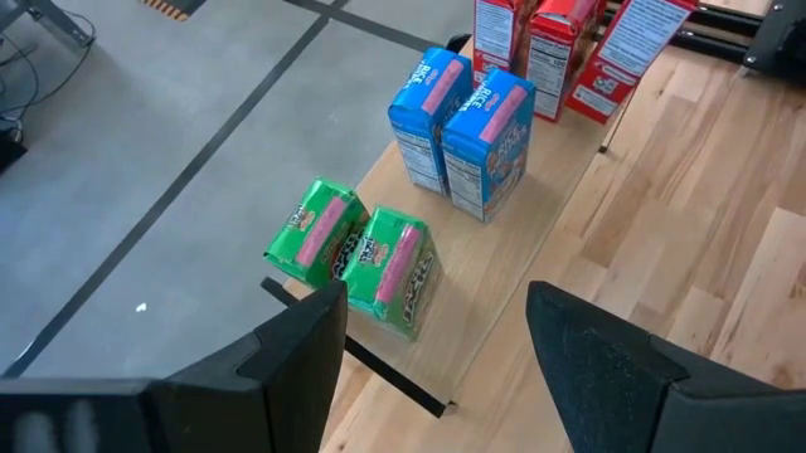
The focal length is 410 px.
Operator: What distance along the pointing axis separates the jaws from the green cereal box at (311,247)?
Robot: Still 6.7 inches.
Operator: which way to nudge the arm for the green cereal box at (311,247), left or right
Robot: I'd say left.
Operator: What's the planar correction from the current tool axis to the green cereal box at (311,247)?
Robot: The gripper should go 3.0 inches to the left and 2.1 inches down.
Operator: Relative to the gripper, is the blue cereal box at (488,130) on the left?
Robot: no
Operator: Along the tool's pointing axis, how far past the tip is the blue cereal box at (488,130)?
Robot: About 8.2 inches along the axis.
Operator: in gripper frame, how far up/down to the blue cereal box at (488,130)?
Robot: The up/down move of the end effector in its own frame that lines it up with the blue cereal box at (488,130) is 0.9 inches up.
